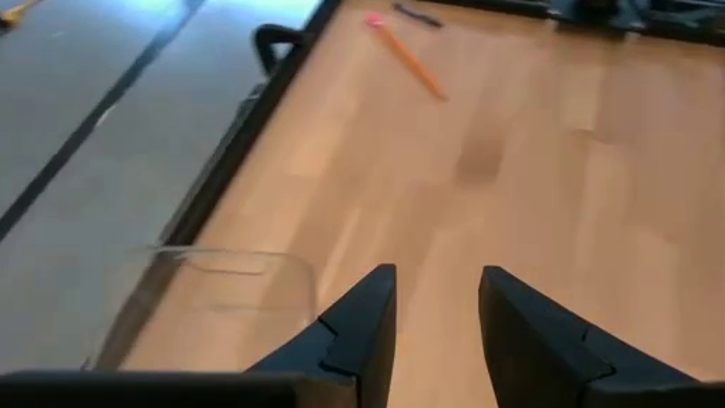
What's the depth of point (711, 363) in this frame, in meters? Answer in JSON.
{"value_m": 0.37}
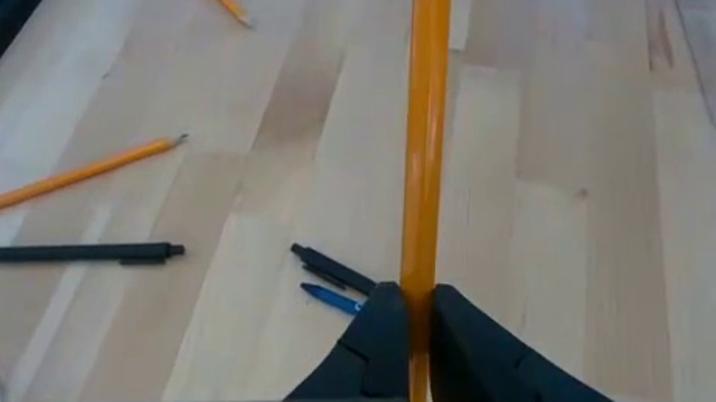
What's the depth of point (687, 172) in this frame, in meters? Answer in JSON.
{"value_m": 0.33}
